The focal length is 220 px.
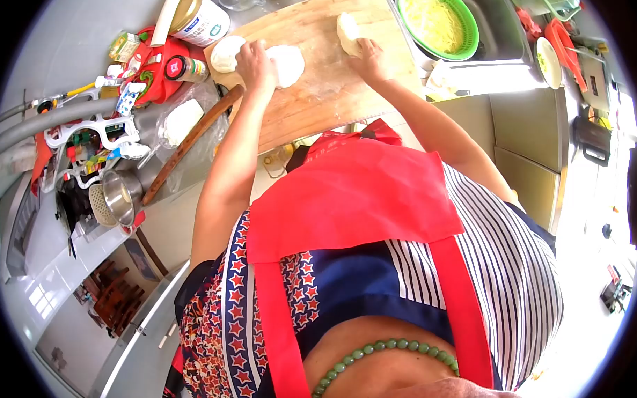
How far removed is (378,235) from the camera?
166 mm

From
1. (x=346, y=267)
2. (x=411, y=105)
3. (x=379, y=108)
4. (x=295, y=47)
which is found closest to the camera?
(x=346, y=267)

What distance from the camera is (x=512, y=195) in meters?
0.195

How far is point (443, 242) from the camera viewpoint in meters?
0.147

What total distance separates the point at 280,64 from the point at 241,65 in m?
0.095

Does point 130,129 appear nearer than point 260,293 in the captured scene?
No

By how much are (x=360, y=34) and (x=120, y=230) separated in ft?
8.998

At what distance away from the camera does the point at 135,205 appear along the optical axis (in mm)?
580

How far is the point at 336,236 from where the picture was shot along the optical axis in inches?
6.94

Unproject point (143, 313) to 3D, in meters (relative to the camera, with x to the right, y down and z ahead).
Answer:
(-1.545, 1.019, 1.210)

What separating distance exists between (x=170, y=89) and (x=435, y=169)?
64.1 centimetres

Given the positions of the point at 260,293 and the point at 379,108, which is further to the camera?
the point at 379,108

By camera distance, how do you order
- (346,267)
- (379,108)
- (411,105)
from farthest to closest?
1. (379,108)
2. (411,105)
3. (346,267)

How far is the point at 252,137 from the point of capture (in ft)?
1.129

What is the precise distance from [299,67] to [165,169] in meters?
0.508

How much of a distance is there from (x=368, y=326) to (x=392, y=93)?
0.384m

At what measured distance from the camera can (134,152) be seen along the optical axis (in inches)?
20.08

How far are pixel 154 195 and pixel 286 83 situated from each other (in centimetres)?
60.7

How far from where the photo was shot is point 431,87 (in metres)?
0.441

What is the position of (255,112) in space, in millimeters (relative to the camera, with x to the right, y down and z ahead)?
(-113, -155, 352)

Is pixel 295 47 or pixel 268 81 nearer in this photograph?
pixel 268 81

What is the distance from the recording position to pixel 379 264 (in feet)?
0.507

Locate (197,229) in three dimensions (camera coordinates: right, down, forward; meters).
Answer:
(-0.169, 0.043, 0.267)
